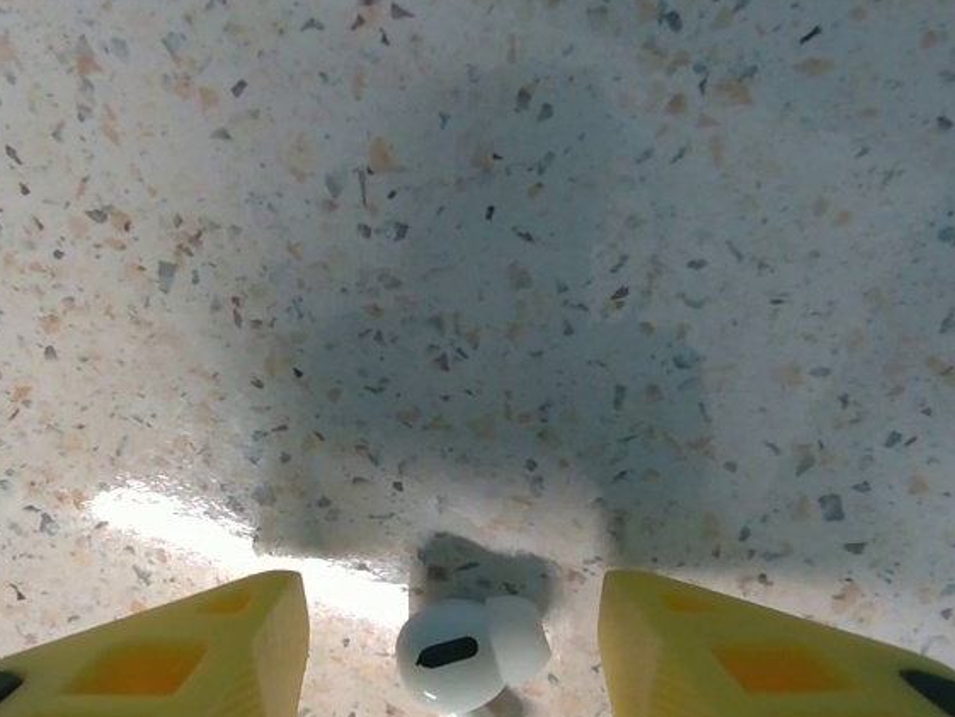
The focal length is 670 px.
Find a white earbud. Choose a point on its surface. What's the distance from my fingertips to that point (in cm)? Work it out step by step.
Where the fingertips would meet: at (451, 601), depth ≈ 9.3 cm
White earbud: at (463, 649), depth ≈ 9.7 cm
Ahead = object depth − fingertip depth = 9.7 − 9.3 = 0.4 cm
Right of the fingertips ≈ 0.2 cm
Down from the fingertips ≈ 0.8 cm
Straight-line distance = √(ahead² + right² + down²) = √(0.4² + 0.2² + 0.8²) = 0.9 cm
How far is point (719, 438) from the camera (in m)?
0.094
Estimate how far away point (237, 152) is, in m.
0.088
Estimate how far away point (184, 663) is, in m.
0.070
